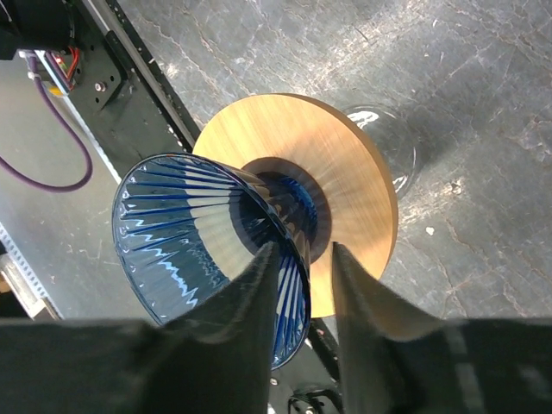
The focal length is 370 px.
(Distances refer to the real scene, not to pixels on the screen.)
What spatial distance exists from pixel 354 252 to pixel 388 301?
0.090 m

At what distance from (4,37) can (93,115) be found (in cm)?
11.6

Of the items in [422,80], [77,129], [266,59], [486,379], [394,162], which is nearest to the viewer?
[486,379]

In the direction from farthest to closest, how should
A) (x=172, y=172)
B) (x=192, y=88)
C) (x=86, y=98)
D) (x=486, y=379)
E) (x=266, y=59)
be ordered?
(x=86, y=98)
(x=192, y=88)
(x=266, y=59)
(x=172, y=172)
(x=486, y=379)

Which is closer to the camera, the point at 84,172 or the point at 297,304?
the point at 297,304

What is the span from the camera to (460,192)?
0.276 m

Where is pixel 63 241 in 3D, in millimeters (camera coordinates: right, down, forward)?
(-328, 54, 606)

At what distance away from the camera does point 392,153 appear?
0.295 metres

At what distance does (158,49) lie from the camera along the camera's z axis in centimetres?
39.1

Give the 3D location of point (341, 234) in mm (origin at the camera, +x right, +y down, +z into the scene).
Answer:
(32, 13, 176)

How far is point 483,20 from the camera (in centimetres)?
23.5

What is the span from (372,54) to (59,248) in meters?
0.565

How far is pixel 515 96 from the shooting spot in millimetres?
238

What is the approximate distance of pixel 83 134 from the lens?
0.496 meters

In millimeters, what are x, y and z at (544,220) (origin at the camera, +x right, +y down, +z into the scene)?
(195, 10, 251)

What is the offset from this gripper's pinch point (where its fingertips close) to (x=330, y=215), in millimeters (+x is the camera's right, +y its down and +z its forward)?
(15, -14, 27)

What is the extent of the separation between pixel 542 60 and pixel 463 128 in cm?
6.3

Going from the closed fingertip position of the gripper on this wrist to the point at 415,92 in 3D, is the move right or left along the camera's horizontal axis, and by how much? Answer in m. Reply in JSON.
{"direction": "right", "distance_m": 0.094}

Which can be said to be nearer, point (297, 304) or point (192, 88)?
point (297, 304)

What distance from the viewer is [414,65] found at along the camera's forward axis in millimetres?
266

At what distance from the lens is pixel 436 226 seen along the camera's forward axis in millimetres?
294

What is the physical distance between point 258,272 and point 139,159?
38.1 centimetres

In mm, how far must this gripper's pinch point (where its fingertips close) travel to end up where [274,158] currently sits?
55

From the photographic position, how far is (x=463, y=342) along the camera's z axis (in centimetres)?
3.1

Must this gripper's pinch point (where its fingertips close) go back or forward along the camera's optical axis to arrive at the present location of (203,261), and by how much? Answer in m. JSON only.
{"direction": "forward", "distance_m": 0.034}

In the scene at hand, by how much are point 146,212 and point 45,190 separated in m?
0.483

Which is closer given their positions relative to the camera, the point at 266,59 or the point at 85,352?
the point at 85,352
